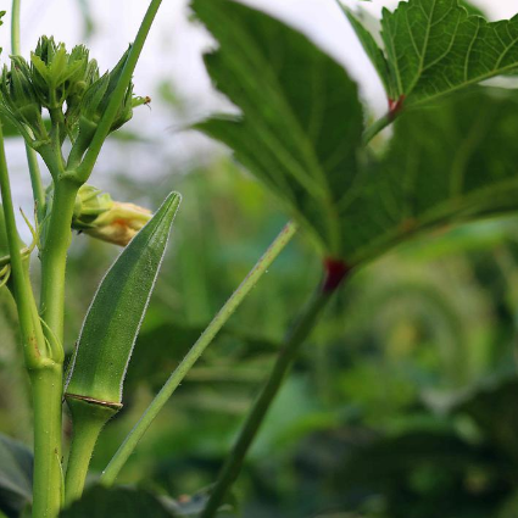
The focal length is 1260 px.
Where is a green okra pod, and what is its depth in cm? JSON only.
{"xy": [112, 339], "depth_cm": 50.4}
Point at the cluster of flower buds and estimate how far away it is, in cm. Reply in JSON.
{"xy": [62, 92], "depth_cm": 49.7}
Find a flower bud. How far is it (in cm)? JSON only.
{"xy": [107, 217], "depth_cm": 53.1}
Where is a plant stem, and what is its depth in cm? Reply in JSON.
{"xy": [196, 354], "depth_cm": 51.0}
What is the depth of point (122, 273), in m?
0.516
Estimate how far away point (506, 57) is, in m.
0.512
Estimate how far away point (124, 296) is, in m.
0.510
